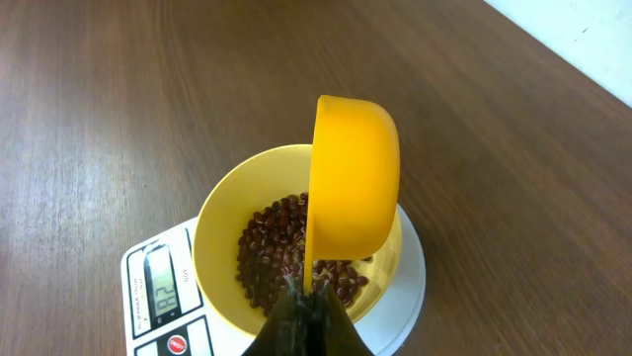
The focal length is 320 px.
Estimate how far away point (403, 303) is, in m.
0.200
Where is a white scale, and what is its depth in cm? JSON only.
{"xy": [174, 324], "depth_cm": 22.4}
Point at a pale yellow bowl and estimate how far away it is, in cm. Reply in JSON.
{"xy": [271, 177], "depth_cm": 22.6}
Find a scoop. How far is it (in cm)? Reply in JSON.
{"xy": [354, 171], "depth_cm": 10.6}
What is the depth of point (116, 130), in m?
0.363
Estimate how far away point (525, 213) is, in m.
0.262
